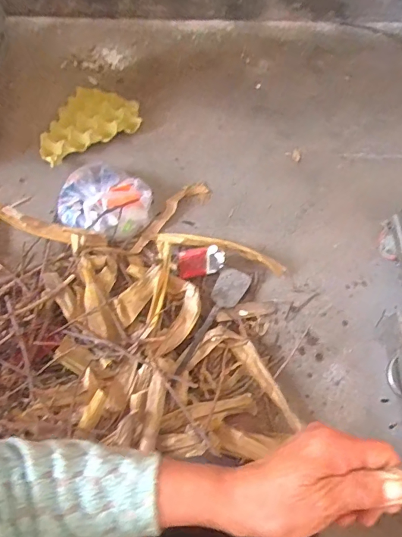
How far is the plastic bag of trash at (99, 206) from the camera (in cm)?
91.4
